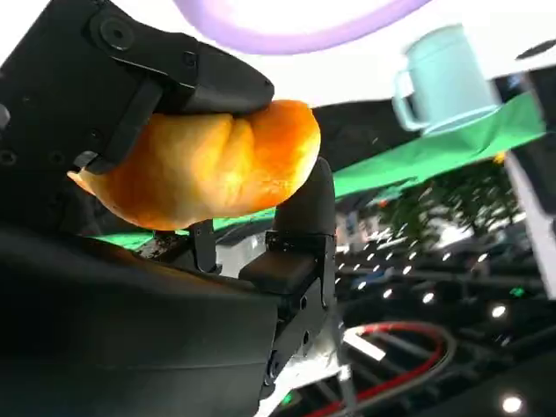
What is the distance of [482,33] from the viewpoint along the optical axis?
15.48 inches

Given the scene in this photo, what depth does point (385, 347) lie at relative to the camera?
14.444ft

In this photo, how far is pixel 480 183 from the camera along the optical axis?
342.8cm

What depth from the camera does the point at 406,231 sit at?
3738mm

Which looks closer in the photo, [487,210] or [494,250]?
[487,210]

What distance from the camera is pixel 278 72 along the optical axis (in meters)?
0.36

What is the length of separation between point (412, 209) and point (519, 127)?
2.89 m

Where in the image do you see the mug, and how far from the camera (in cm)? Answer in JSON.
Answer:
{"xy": [442, 76], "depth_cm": 36.0}

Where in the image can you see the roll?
(204, 166)

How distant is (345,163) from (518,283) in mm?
4890

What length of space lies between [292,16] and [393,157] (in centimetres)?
65.4

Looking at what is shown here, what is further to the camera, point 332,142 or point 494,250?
point 494,250

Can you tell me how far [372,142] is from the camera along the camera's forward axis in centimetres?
84.2

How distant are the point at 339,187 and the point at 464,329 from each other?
166.32 inches

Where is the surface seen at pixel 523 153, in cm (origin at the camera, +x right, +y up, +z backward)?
(79.0, 17.8, -110.2)

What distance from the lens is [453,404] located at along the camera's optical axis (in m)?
3.20

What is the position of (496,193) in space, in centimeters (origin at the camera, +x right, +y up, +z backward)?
(216.4, 14.3, -338.3)

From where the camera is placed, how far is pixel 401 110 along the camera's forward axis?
1.279 feet

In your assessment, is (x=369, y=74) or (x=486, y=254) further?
(x=486, y=254)
